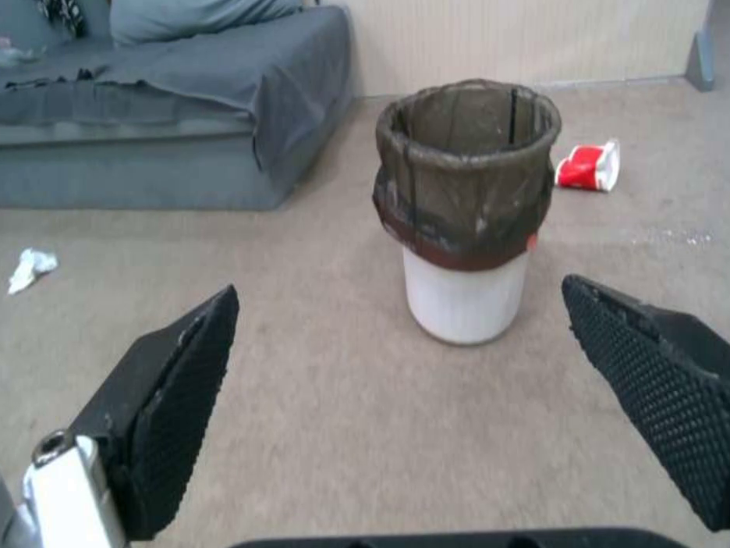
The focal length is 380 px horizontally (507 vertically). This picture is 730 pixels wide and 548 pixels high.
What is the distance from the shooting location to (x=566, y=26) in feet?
4.609

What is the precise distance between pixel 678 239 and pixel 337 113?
113.5 centimetres

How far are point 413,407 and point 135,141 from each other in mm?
987

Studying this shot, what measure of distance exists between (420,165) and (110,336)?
666 mm

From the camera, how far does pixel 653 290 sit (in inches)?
25.47

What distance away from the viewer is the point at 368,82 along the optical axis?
1671 millimetres

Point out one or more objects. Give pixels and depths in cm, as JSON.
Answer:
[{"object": "trash bin", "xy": [466, 218], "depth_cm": 51.7}]

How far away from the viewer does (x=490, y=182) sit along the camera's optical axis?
496 mm

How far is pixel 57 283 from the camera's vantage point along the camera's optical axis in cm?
92.1

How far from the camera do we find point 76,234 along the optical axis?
110.8 centimetres

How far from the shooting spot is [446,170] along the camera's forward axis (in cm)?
49.8

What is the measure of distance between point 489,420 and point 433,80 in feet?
4.350

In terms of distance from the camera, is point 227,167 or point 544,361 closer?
point 544,361

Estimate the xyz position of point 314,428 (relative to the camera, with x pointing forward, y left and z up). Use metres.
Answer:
(0.563, 0.075, -0.173)

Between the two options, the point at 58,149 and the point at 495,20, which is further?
the point at 495,20

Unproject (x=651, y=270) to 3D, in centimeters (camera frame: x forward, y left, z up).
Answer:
(68.4, -52.1, 0.5)

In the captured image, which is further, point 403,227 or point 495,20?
point 495,20

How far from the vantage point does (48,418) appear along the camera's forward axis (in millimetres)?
623
